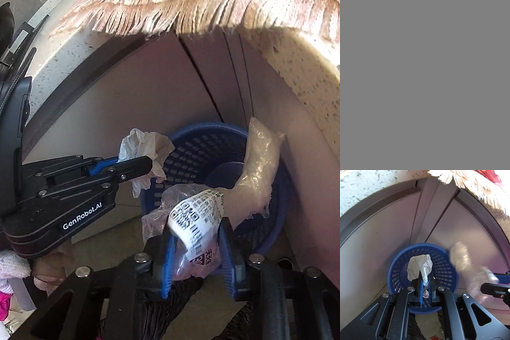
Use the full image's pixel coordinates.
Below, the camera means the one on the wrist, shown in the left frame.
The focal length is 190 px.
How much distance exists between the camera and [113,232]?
1.03 m

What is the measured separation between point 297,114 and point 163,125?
238 mm

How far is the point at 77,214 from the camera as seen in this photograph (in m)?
0.11

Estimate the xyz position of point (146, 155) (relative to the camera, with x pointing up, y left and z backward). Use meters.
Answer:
(0.013, 0.021, -0.174)

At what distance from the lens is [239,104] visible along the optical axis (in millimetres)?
336

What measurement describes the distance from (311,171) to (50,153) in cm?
36.2

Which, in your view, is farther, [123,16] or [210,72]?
[210,72]

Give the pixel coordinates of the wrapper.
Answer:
(145, 143)

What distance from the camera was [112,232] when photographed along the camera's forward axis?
1029 millimetres

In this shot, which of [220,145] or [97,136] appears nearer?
[97,136]

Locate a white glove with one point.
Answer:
(0, 266)

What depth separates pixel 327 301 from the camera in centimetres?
4.1

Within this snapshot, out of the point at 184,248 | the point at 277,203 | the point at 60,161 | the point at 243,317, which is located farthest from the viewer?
the point at 243,317

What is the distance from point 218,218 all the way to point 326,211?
11.9cm

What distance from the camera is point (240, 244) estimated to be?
0.09 m

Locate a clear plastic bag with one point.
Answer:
(258, 172)

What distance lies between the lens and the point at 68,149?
29.1 centimetres

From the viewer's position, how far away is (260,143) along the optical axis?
0.15 metres

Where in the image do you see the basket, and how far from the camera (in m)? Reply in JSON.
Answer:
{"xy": [201, 147], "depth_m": 0.386}

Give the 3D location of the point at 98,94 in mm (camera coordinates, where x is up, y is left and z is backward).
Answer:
(94, 92, -221)

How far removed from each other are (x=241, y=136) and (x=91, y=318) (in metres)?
0.29
